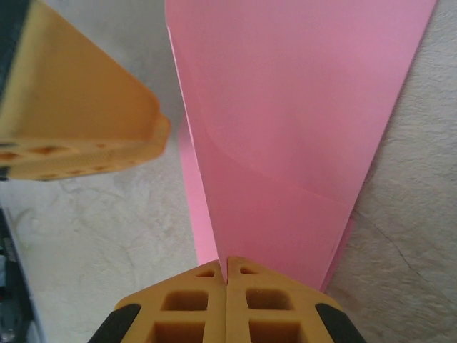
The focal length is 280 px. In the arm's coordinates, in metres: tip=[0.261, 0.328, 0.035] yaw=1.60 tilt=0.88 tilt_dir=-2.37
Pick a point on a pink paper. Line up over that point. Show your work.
Pink paper: pixel (290, 83)
Going straight down, the gripper lands at: (253, 264)
Error right in the image ≈ 0.015 m
Error up in the image ≈ 0.069 m
Image right, in the arm's axes = (cos(yaw), sin(yaw)) = (cos(1.60), sin(1.60)) = (-0.029, 1.000)
Image up, in the arm's axes = (-sin(yaw), cos(yaw)) = (-1.000, -0.029)
Move = error right * image right + error up * image up = 0.015 * (-0.029, 1.000) + 0.069 * (-1.000, -0.029) = (-0.069, 0.013) m
Goal = tip + move = (0.261, 0.328) + (-0.069, 0.013) = (0.192, 0.341) m
Length of the move = sqrt((-0.069)^2 + 0.013^2) = 0.070 m
Lined up already (within 0.02 m)? 0.070 >= 0.02, so no
